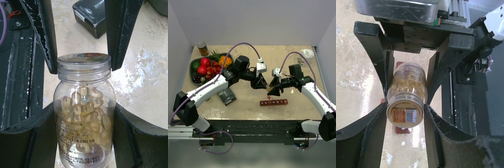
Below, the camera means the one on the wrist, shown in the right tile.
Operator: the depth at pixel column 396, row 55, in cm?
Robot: The camera is 42.7 cm from pixel column 396, row 55.
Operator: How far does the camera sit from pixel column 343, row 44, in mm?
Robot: 392 mm from the camera.
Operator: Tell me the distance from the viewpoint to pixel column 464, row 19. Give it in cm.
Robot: I'd estimate 12.0 cm.
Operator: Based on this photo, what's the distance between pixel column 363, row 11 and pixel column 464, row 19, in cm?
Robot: roughly 8.7 cm
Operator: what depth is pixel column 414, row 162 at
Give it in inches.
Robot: 13.4 in from the camera.
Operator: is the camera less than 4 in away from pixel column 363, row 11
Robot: yep
